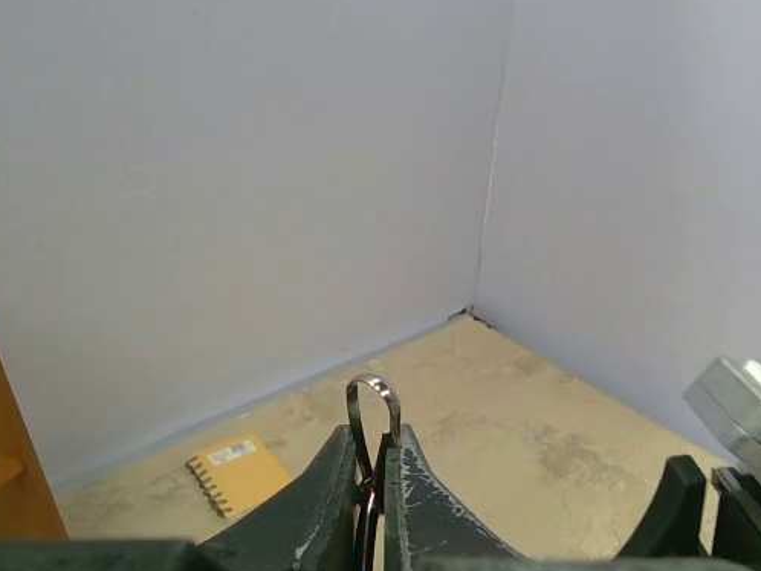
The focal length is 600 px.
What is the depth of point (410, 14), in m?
0.69
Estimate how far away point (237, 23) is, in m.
0.57
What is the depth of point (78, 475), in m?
0.65
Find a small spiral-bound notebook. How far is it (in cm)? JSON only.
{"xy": [239, 474], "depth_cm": 63.9}
